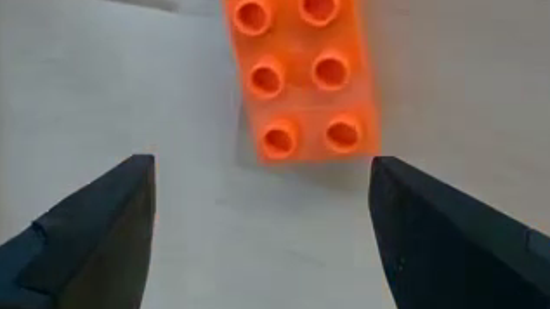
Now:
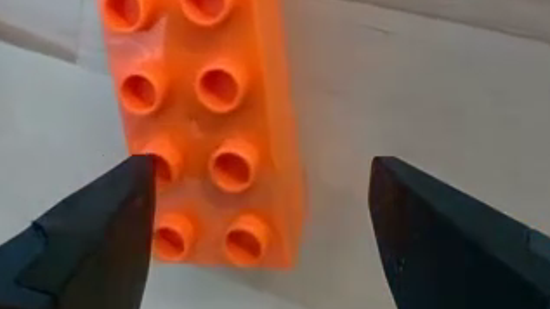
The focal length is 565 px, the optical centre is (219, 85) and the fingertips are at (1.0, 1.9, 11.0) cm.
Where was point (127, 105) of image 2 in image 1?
[242, 28]
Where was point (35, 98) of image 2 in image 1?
[141, 45]
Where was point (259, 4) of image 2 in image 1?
out of view
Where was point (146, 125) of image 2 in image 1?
[255, 45]
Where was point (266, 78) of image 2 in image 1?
out of view
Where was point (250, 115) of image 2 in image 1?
[343, 27]
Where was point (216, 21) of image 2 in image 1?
out of view
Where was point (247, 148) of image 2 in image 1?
[342, 54]
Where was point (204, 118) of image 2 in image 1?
[304, 34]
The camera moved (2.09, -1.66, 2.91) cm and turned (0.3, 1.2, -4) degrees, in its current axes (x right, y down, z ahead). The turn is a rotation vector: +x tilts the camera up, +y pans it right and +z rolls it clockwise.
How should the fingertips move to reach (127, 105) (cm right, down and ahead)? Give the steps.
In image 1: (242, 28)
Lens distortion: small
Corrected for the turn = (242, 28) rotated by (-0.3, -1.2, 4) degrees = (234, 32)
Parallax in x = 234 - 127 = 107 px
Pixels from centre = 234 - 219 = 15 px
Depth = (focal length · move right - pixels from centre · move ahead) / parallax = (565 · 2.09 - 15 · 2.91) / 107 = (1180.85 - 43.65) / 107 = 1137.2 / 107 = 10.6 cm
Right of the camera = (x - centre x) · depth / focal length = (127 - 219) · 10.6 / 565 = -1.7 cm
Down from the camera = (y - centre y) · depth / focal length = (105 - 85) · 10.6 / 565 = 0.4 cm
Offset = (right, down, depth) - fingertips = (-1.7, 0.4, 10.6) - (1.0, 1.9, 11.0) = (-2.7, -1.5, -0.4) cm
Between the fingers? maybe
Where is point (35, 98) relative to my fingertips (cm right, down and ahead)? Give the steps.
In image 1: (141, 45)
Lens distortion: small
Corrected for the turn = (141, 45) rotated by (-0.3, -1.2, 4) degrees = (132, 42)
Parallax in x = 132 - 35 = 97 px
Pixels from centre = 132 - 219 = -87 px
Depth = (focal length · move right - pixels from centre · move ahead) / parallax = (565 · 2.09 - (-87) · 2.91) / 97 = (1180.85 - (-253.17)) / 97 = 1434.02 / 97 = 14.8 cm
Right of the camera = (x - centre x) · depth / focal length = (35 - 219) · 14.8 / 565 = -4.8 cm
Down from the camera = (y - centre y) · depth / focal length = (98 - 85) · 14.8 / 565 = 0.3 cm
Offset = (right, down, depth) - fingertips = (-4.8, 0.3, 14.8) - (1.0, 1.9, 11.0) = (-5.8, -1.6, 3.8) cm
Between the fingers? no
